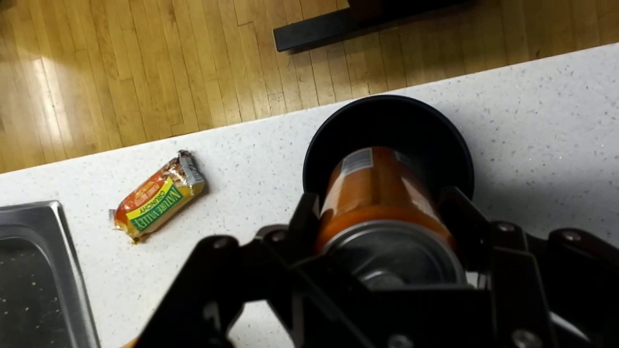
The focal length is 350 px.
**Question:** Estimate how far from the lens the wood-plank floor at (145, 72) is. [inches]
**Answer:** 55.8 in

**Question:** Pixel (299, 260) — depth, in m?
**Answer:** 0.108 m

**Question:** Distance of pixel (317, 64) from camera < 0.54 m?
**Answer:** nope

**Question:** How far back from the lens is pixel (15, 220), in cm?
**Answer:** 43.1 cm

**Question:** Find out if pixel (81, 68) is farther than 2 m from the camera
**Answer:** nope

